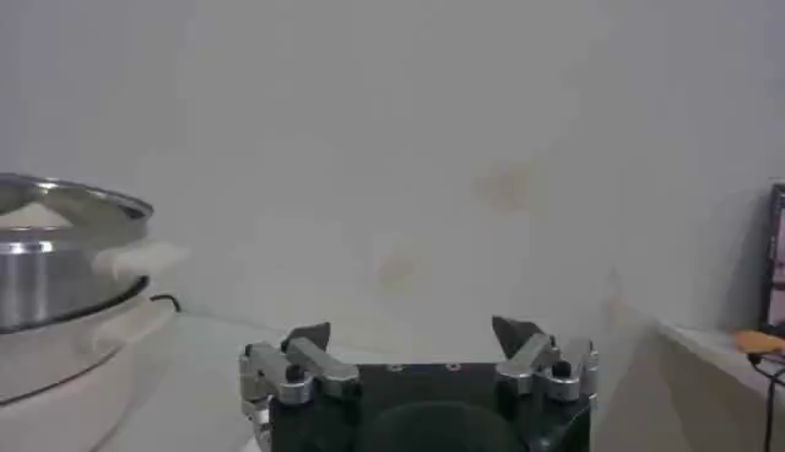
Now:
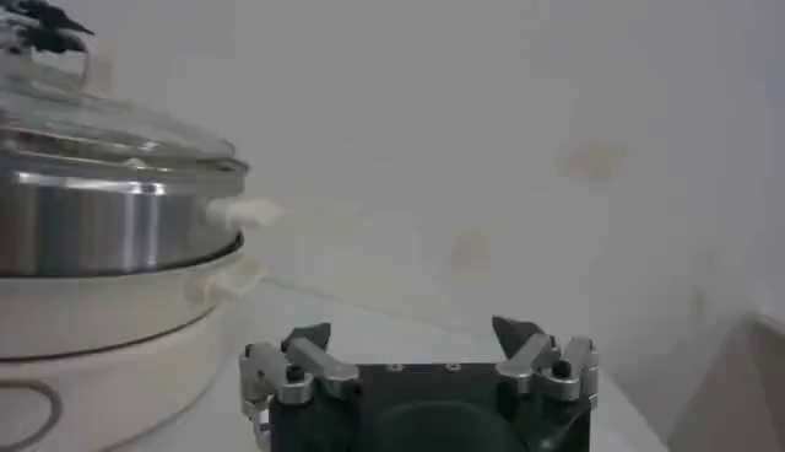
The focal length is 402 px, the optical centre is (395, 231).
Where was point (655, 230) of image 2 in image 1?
[566, 250]
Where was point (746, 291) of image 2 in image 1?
[649, 304]
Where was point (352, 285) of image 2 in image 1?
[285, 314]
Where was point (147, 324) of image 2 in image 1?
[34, 378]
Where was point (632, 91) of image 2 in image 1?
[537, 124]
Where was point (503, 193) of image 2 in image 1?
[425, 220]
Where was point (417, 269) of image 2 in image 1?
[348, 296]
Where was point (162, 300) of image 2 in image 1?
[51, 352]
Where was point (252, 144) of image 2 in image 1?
[180, 178]
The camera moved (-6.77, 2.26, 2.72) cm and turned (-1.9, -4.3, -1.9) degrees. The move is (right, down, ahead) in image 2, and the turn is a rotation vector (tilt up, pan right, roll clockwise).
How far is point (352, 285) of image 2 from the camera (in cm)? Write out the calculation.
Match in image 1: (285, 314)
Lens distortion: small
With the camera's turn undone = (285, 314) rotated by (1.9, 4.3, 1.9) degrees = (315, 296)
Disparity in x = 315 - 352 = -37 px
Pixels from centre = 315 - 395 = -80 px
Depth = (focal length * move right - pixels from centre * move ahead) / disparity = (402 * (-6.77) - (-80) * 2.72) / (-37) = (-2721.54 - (-217.6)) / (-37) = -2503.94 / (-37) = 67.7 cm
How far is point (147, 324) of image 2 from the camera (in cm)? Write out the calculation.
Match in image 1: (34, 378)
Lens distortion: small
With the camera's turn undone = (34, 378) rotated by (1.9, 4.3, 1.9) degrees = (84, 344)
Disparity in x = 84 - 147 = -63 px
Pixels from centre = 84 - 395 = -311 px
Depth = (focal length * move right - pixels from centre * move ahead) / disparity = (402 * (-6.77) - (-311) * 2.72) / (-63) = (-2721.54 - (-845.92)) / (-63) = -1875.62 / (-63) = 29.8 cm
